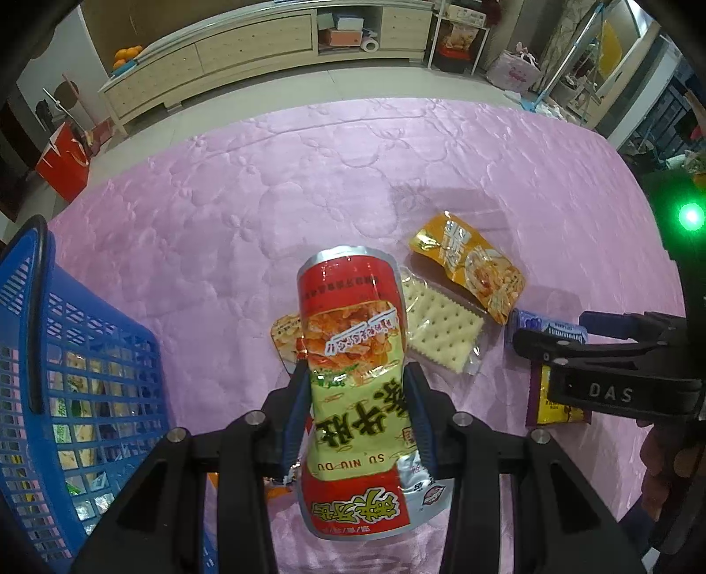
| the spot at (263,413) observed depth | 0.077 m |
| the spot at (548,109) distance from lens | 1.013 m |
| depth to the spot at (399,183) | 0.214 m |
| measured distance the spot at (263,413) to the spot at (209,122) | 1.256 m |
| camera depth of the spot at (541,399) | 0.152 m |
